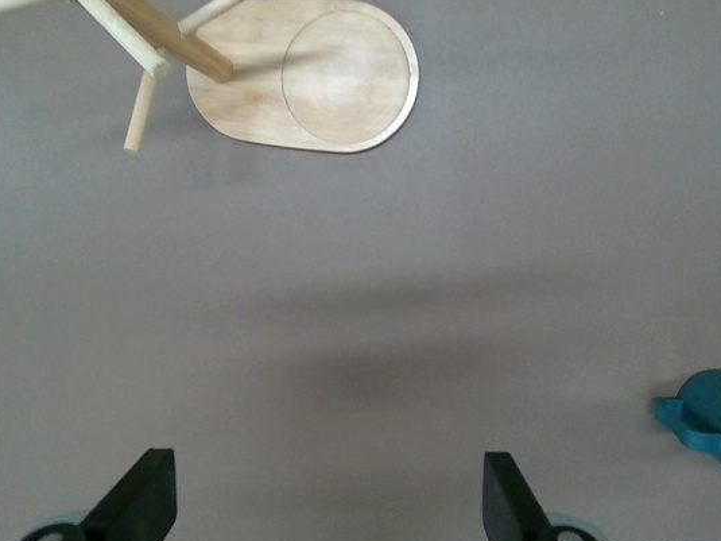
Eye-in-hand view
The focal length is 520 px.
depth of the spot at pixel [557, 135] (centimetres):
48.3
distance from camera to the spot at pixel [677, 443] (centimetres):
52.4
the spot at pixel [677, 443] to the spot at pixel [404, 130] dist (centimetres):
41.6
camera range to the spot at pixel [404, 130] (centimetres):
49.2
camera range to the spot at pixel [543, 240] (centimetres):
50.0
